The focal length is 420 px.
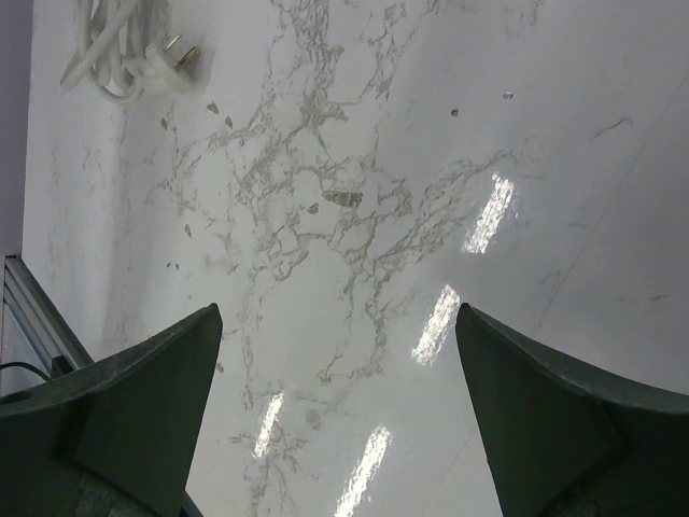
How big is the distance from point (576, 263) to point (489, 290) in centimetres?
3.6

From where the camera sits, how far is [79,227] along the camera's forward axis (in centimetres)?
44.0

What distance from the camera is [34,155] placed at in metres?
0.497

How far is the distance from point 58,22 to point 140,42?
167mm

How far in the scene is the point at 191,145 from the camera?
11.92 inches

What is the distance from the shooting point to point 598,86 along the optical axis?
0.150m

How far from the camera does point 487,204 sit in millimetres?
178

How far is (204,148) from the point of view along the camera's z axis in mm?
294

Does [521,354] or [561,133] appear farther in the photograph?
[561,133]

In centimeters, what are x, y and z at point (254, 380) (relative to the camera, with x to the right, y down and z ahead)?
(-6.0, 8.3, 28.7)

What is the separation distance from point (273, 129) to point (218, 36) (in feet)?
0.272

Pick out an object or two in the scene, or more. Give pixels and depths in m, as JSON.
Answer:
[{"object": "loose plug", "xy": [118, 53], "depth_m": 0.348}]

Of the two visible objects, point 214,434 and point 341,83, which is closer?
point 341,83

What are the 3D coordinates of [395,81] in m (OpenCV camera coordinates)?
(0.025, -0.084, 0.198)

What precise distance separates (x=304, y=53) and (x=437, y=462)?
0.738 feet

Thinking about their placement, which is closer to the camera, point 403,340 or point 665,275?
point 665,275

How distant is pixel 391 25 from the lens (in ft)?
0.645

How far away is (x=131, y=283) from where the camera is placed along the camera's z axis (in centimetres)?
38.1
